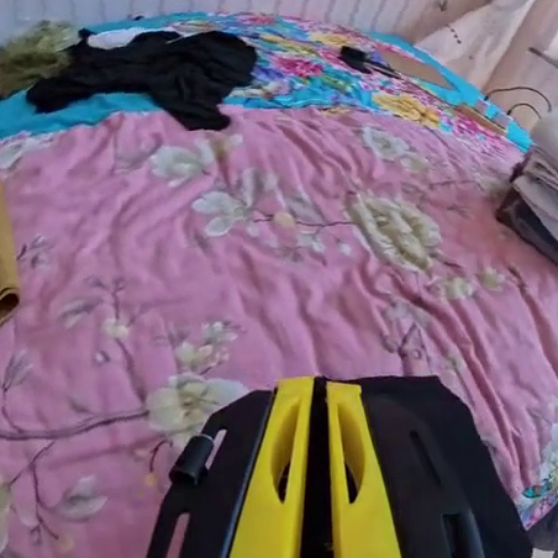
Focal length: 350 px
Question: Tell me: the spot at pixel column 138, row 530 or the spot at pixel column 72, row 419, which is nearer the camera?
Answer: the spot at pixel column 138, row 530

Question: Need depth of the spot at pixel column 420, row 188 from the camera.
Answer: 0.695 meters

Question: The spot at pixel column 85, row 182 is how far from the camera?
Answer: 0.550 meters

Question: In this picture, how far from the camera is the spot at pixel column 346, row 116?
Answer: 0.852 meters

Question: Which is the more faraway one, the spot at pixel column 124, row 470 or the spot at pixel column 461, row 348?
Answer: the spot at pixel column 461, row 348

Question: distance from the spot at pixel column 72, row 419 to the spot at pixel column 138, row 530?
Answer: 0.133 meters

